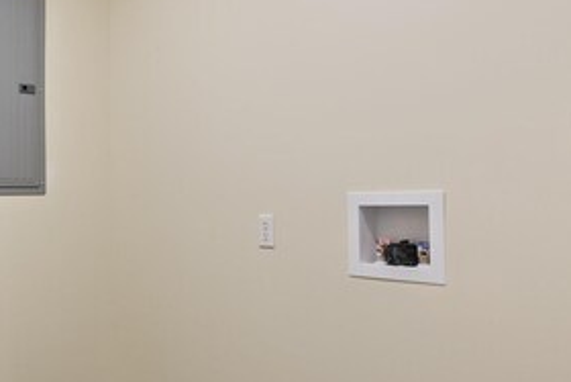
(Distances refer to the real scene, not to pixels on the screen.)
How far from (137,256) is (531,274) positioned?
5.56ft

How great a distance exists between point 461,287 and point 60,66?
1.97 metres

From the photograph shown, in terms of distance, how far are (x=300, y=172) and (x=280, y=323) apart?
0.56 meters

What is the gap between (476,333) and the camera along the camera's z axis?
1.75 meters

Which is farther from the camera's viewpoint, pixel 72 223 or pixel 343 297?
pixel 72 223

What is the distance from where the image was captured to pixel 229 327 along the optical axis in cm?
235

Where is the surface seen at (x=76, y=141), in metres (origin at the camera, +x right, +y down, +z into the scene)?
(-1.03, -0.24, 2.71)

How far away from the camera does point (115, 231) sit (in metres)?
2.85

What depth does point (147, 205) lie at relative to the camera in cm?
267

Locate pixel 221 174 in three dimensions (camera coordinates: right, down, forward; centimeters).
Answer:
(-28, -7, 237)

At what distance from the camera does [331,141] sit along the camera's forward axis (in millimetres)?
2045

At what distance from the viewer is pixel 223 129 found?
2.36 meters

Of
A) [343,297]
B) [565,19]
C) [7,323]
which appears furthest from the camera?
[7,323]

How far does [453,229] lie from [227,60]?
3.57ft

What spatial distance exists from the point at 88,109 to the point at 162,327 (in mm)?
1130

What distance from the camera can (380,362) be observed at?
1931 mm

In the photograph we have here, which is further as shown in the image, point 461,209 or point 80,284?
point 80,284

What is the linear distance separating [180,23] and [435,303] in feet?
5.06

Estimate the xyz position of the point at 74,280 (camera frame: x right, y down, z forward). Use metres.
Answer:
(-1.04, 0.44, 2.69)

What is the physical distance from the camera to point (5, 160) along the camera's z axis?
239 centimetres

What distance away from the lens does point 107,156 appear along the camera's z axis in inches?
112

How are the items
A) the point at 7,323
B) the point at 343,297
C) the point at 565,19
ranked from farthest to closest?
1. the point at 7,323
2. the point at 343,297
3. the point at 565,19

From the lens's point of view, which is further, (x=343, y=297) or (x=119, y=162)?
(x=119, y=162)
